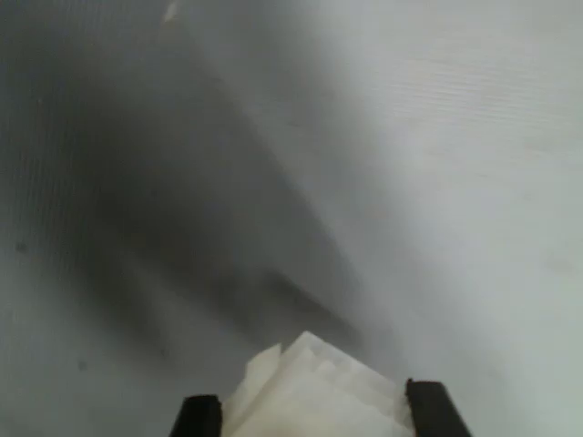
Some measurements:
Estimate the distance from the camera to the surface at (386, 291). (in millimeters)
116
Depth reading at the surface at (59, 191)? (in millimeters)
102
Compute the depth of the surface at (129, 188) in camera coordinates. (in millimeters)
103
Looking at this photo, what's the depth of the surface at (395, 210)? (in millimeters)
107
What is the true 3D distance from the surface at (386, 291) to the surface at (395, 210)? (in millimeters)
19
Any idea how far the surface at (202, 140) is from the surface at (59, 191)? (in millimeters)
28
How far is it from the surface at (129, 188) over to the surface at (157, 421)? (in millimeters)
59
